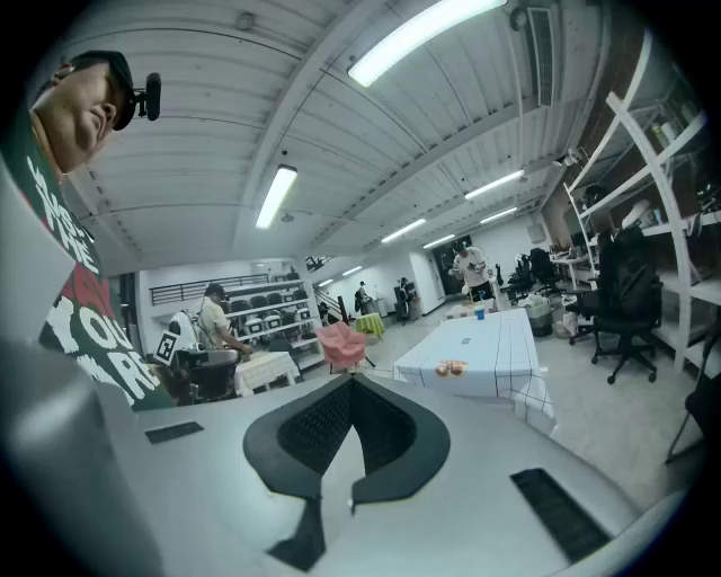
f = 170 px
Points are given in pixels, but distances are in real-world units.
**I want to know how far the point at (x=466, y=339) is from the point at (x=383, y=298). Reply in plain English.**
Approximately 5.29 meters.

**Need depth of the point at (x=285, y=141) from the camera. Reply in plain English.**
It's about 1.40 meters away.

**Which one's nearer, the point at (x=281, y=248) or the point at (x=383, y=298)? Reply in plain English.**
It looks like the point at (x=281, y=248) is nearer.

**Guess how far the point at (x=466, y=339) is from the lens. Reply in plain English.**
Depth: 0.80 meters.

